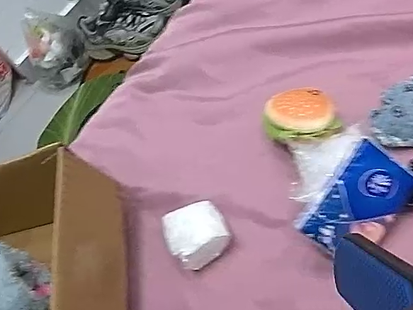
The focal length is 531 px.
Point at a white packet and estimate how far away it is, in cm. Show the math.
Position in the image: (196, 234)
Opposite edges: (168, 250), (226, 220)
Size in pixels = sqrt((226 - 168)**2 + (250 - 220)**2) = 65 px
Physical size ~ 4.6 cm
Distance = focal length * physical size / size in pixels = 531 * 4.6 / 65 = 37.6 cm
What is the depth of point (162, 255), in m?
0.391
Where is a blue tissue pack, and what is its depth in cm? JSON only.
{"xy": [357, 195], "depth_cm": 29.6}
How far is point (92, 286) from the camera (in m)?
0.336
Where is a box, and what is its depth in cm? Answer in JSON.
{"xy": [92, 209], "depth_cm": 37.3}
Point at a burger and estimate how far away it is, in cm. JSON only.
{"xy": [299, 115], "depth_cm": 36.7}
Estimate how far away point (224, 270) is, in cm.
35.8
